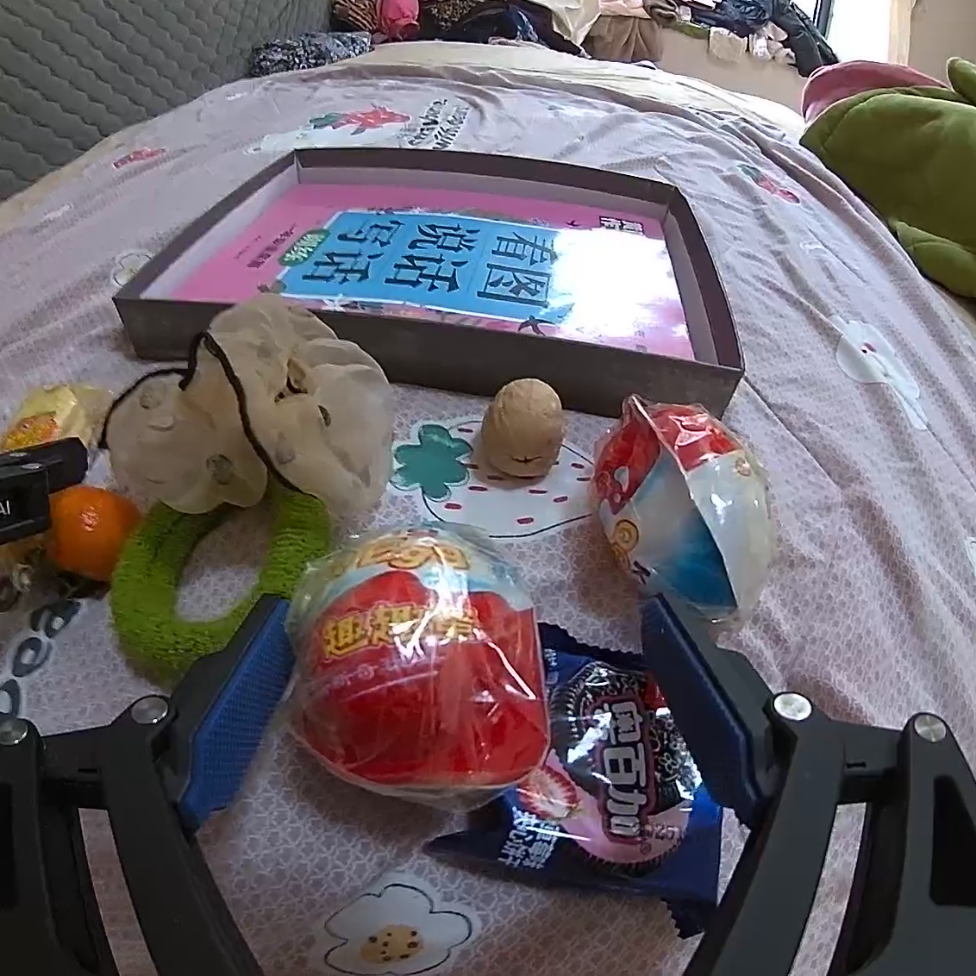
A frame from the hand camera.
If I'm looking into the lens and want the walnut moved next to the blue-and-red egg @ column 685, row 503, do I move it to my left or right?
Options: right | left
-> left
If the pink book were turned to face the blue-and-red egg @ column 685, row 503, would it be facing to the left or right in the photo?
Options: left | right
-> right
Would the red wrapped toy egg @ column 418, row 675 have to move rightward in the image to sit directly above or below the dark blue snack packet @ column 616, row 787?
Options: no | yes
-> yes
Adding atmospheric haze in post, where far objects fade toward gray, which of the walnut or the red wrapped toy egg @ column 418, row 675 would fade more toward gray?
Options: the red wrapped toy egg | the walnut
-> the walnut
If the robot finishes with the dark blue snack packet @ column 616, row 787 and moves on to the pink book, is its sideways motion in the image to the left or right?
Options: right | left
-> left
